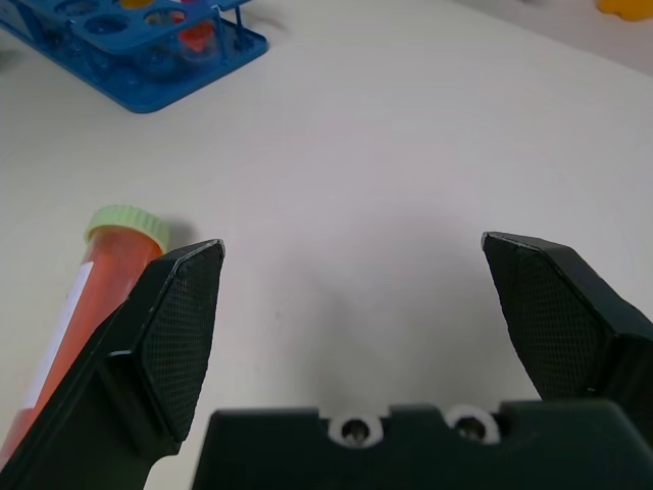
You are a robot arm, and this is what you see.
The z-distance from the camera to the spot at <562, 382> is 7.0 centimetres.
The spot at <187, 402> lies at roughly 7.4 centimetres from the camera.
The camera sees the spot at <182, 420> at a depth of 7.1 centimetres.
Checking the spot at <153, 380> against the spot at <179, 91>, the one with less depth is the spot at <153, 380>.
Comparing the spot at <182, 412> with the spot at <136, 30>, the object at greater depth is the spot at <136, 30>.
